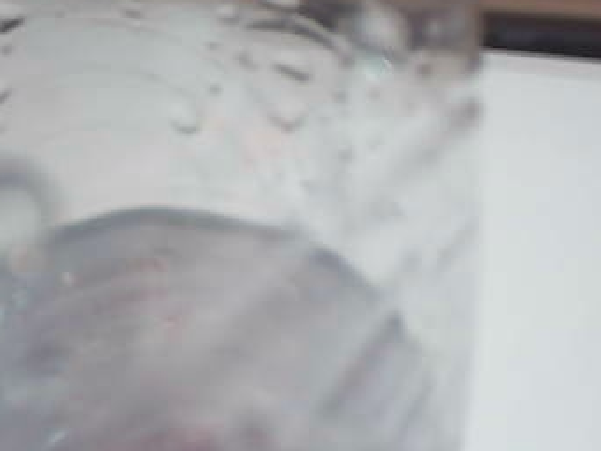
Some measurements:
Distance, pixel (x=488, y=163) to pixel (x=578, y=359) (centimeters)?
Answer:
11.9 cm
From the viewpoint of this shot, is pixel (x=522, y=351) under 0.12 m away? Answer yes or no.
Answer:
No
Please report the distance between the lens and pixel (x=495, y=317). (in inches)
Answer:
10.6 in
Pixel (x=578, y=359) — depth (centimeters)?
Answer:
24.9 cm
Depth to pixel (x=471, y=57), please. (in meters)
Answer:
0.439 m
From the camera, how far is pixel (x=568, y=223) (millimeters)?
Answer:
306 mm
